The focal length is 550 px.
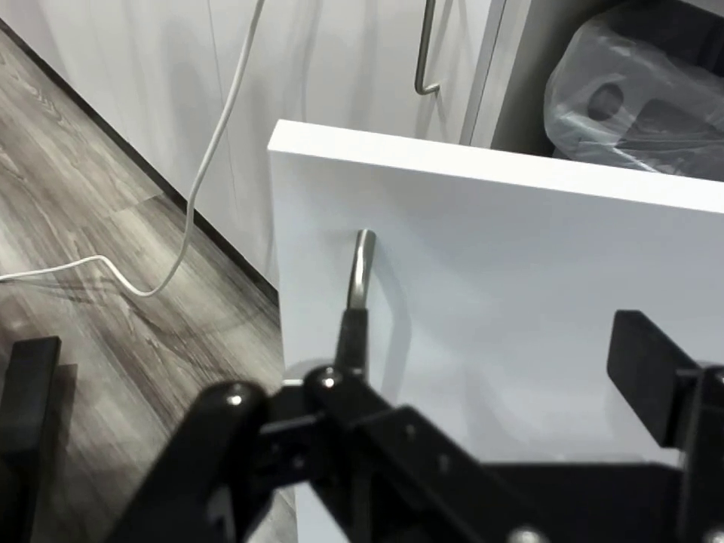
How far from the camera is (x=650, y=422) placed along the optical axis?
0.134 m

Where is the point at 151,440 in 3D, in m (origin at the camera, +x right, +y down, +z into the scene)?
(-0.365, 0.295, 0.982)

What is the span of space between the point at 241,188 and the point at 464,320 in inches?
29.95

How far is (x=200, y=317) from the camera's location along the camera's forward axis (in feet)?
3.802

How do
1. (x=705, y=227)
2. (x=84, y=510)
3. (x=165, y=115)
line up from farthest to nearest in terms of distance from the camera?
(x=165, y=115) > (x=84, y=510) > (x=705, y=227)

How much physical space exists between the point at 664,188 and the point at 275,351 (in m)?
0.974

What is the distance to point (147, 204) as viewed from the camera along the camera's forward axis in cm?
135.5

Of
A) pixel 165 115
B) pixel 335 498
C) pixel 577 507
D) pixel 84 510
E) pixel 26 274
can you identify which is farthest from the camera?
pixel 26 274

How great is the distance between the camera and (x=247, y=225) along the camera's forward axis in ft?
3.348

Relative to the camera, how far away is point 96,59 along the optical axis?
1.167 m

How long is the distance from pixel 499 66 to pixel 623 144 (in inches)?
4.88

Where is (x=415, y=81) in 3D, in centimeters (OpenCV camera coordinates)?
(5.2, -18.4, 53.6)

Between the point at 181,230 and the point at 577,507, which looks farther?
the point at 181,230

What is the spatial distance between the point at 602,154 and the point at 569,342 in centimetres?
26.6

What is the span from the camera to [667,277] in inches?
8.66

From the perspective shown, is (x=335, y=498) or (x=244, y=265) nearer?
(x=335, y=498)

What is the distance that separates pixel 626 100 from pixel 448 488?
1.453 ft

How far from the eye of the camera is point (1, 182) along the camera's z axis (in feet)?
4.484

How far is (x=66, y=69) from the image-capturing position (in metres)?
1.365

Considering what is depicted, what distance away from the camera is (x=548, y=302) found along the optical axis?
24.0 cm

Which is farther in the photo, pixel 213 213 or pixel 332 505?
pixel 213 213

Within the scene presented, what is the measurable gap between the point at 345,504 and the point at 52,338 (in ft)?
3.467

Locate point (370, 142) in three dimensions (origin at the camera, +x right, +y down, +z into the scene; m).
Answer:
(0.003, -0.049, 0.212)
